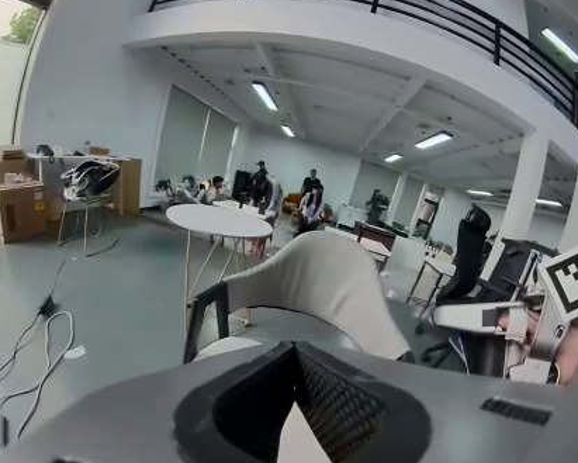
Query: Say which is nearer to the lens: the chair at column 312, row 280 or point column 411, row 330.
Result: The chair at column 312, row 280
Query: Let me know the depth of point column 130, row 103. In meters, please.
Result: 2.56 m
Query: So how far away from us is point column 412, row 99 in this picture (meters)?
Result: 2.60 m
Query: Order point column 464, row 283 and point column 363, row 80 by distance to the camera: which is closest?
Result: Point column 464, row 283
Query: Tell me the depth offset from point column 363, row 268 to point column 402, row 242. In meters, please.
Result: 3.78 m
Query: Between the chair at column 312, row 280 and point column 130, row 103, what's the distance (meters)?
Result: 3.83 m
